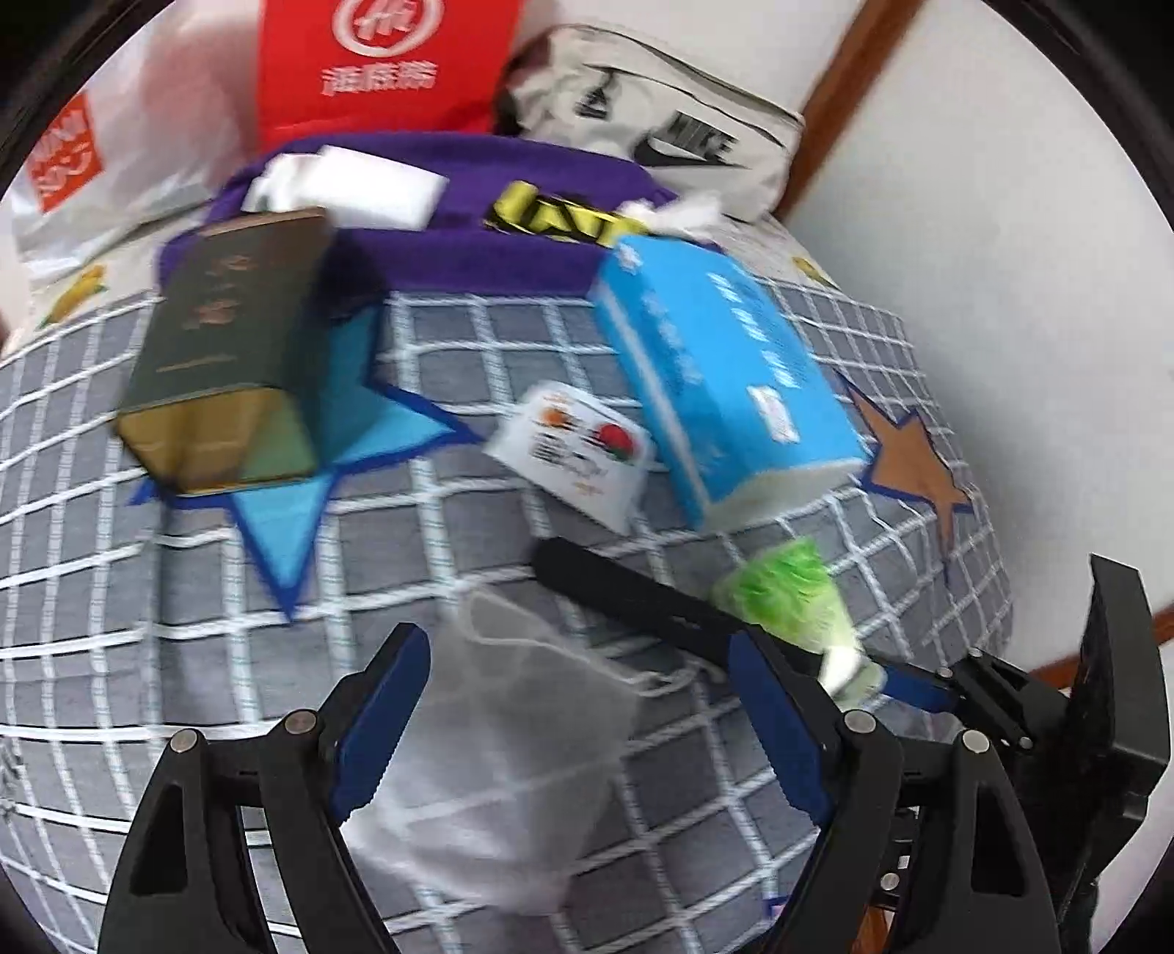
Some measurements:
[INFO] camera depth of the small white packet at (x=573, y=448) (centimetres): 20
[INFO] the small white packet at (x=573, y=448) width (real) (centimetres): 7
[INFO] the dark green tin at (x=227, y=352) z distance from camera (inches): 4
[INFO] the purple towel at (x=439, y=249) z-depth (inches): 8
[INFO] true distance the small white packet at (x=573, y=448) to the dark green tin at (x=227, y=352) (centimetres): 15
